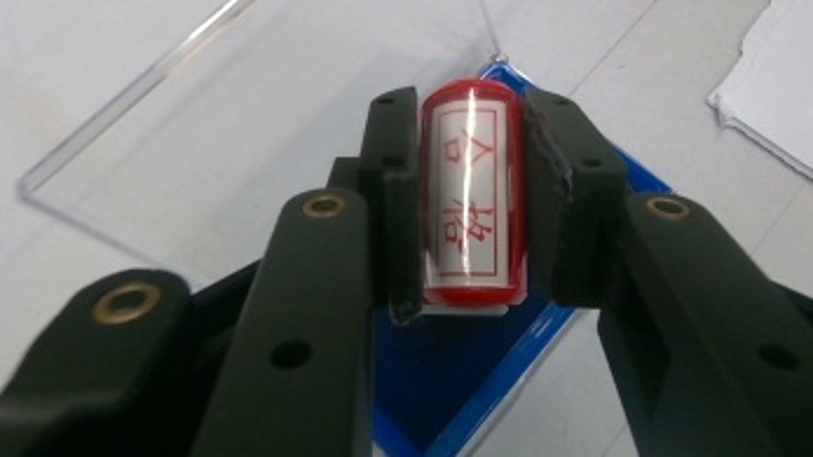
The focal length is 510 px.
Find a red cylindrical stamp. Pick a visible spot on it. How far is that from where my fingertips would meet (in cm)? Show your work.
Where the fingertips would meet: pixel (456, 158), depth: about 10.8 cm
Red cylindrical stamp: pixel (472, 134), depth: about 10.6 cm
Forward = object depth - fingertip depth = 10.6 - 10.8 = -0.2 cm
Right of the fingertips: about 0.3 cm
Down from the fingertips: about -0.5 cm
Straight-line distance = sqrt(forward^2 + right^2 + down^2) = sqrt((-0.2)^2 + 0.3^2 + (-0.5)^2) = 0.6 cm
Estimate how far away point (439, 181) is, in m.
0.10
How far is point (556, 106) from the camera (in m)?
0.10
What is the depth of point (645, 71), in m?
0.21
